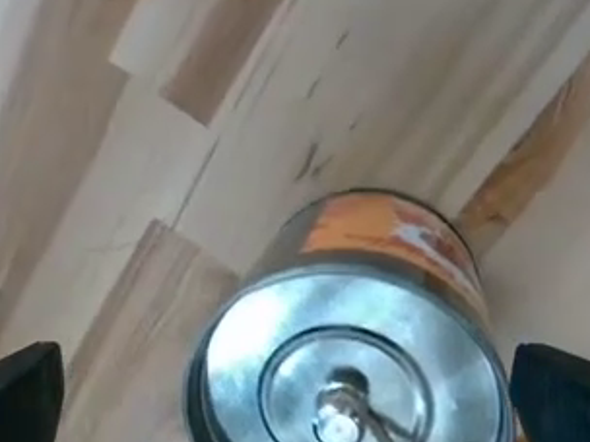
1. Find the distance between pixel (340, 146) and the camera. Measure in cm.
around 21.8 cm
2. Does pixel (447, 192) appear closer to the camera than pixel (468, 431) in this picture? Return a boolean.
false
3. Judge whether pixel (429, 97) lies more than 12 cm away from the camera. Return a boolean.
true
4. 10 cm: is pixel (18, 433) farther than that from the camera? Return a boolean.
false
5. what is distance between pixel (59, 103) and pixel (18, 433)
Measure in cm.
around 17.5 cm
6. From the camera, how far is pixel (59, 103)? Measure in cm.
around 23.3 cm
7. What's the depth of pixel (179, 144) in this frame? Measure in cm.
around 22.8 cm
8. If you measured straight from pixel (179, 144) to pixel (468, 431) with a ruler, what would you get? Measure in cm.
around 14.1 cm
